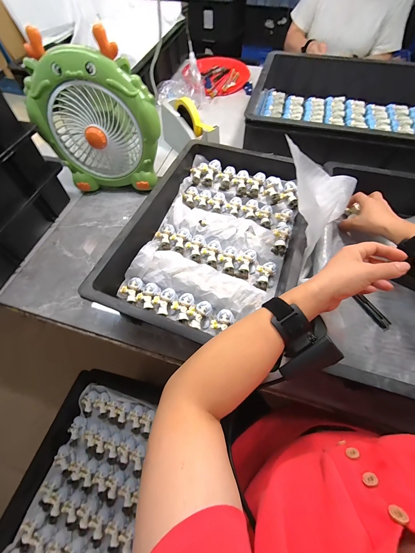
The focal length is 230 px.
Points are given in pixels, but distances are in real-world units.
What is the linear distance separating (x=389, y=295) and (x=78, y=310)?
585mm

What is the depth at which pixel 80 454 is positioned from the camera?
600mm

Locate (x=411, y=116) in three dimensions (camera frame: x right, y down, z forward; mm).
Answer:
(596, -469, 668)

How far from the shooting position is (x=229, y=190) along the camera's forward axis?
0.55 metres

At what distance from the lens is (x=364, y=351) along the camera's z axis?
386mm

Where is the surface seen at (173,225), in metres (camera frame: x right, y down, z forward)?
(-0.074, -0.110, 0.492)

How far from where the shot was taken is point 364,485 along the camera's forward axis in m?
0.19

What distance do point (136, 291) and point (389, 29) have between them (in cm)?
123.4

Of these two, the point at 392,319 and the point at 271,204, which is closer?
the point at 392,319

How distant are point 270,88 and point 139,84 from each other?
1.808ft

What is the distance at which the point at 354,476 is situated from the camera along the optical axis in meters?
0.20

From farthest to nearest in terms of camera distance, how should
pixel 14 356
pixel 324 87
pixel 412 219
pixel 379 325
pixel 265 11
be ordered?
pixel 14 356, pixel 265 11, pixel 324 87, pixel 412 219, pixel 379 325

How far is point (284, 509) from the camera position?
0.18m

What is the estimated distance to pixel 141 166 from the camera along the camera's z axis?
527 millimetres

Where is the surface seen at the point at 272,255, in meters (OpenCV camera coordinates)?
(0.129, -0.042, 0.458)

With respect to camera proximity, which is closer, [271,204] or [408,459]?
[408,459]

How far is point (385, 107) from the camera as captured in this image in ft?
2.26

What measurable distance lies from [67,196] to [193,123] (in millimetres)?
363

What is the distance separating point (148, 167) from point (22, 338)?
191.8 cm

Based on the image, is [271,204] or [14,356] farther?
[14,356]

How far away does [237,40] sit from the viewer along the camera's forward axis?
165.7 centimetres

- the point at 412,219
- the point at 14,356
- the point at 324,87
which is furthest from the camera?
the point at 14,356

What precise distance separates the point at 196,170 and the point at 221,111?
0.39 meters
